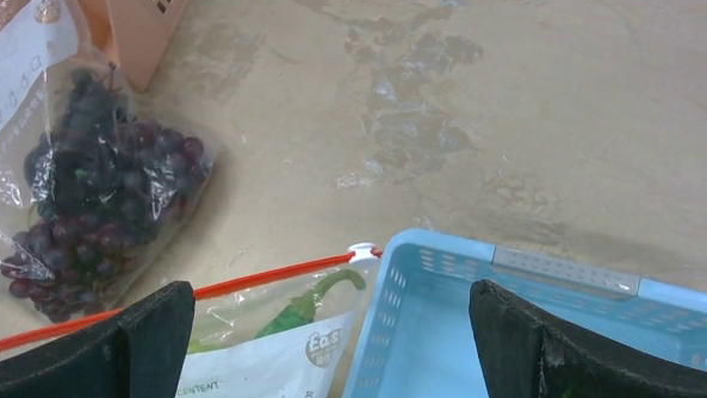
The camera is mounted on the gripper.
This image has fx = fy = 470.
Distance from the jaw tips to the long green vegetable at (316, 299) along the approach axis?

5.4 cm

